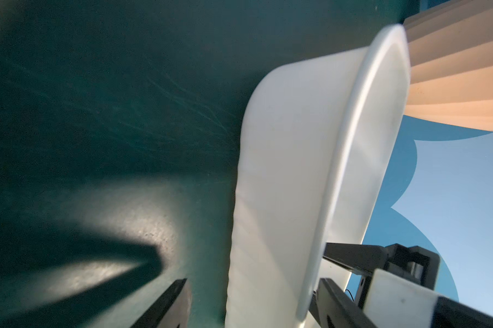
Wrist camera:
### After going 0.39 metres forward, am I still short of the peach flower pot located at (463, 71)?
no

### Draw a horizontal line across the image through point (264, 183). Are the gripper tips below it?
Yes.

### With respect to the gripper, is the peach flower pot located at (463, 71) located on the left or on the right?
Right, I think.

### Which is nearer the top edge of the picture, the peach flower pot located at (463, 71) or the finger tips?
The peach flower pot located at (463, 71) is nearer the top of the picture than the finger tips.

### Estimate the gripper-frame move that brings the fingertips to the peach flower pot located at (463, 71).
Move 0.287 metres to the right, 0.091 metres up and 0.221 metres forward.

